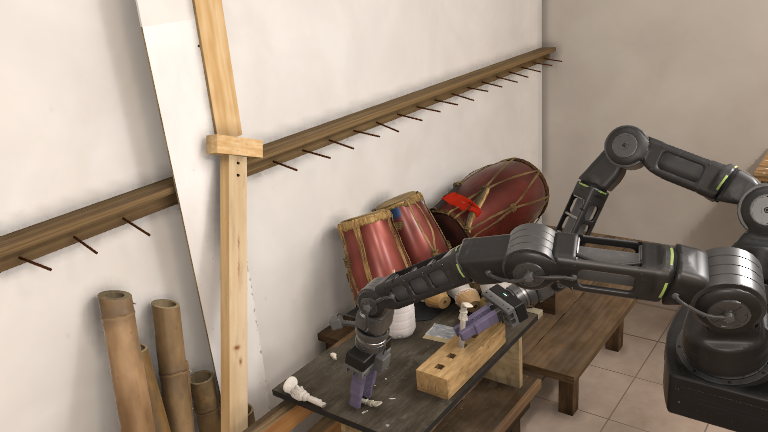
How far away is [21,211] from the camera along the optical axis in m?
1.419

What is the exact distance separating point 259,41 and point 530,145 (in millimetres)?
1836

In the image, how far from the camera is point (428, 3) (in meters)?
2.496

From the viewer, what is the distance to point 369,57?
2266 millimetres

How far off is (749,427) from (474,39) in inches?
77.73

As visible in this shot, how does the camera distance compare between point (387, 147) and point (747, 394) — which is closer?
point (747, 394)

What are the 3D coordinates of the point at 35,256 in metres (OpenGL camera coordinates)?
(-0.709, -0.082, -1.415)

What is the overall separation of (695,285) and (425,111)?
161.2cm

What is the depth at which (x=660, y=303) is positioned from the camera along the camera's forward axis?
3219mm

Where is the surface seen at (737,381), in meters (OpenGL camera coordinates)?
(0.585, -0.274, -1.152)

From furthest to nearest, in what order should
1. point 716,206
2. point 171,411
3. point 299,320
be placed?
point 716,206 > point 299,320 > point 171,411

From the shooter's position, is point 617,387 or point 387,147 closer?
point 387,147

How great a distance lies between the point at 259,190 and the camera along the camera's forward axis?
1.953 m

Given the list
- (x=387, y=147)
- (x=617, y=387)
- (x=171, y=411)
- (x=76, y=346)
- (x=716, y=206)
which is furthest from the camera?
(x=716, y=206)

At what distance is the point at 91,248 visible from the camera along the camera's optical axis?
1.431 metres

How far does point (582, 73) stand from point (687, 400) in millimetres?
2310

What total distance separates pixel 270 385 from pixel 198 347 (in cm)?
33.6

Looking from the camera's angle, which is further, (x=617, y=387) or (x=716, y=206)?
(x=716, y=206)

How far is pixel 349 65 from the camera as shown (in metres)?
2.191

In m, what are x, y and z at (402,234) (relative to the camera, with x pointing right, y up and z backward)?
(0.061, -0.061, -2.293)

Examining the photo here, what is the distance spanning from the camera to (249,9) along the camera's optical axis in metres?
1.829

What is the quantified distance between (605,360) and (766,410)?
1.746m

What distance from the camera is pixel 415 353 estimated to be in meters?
1.676
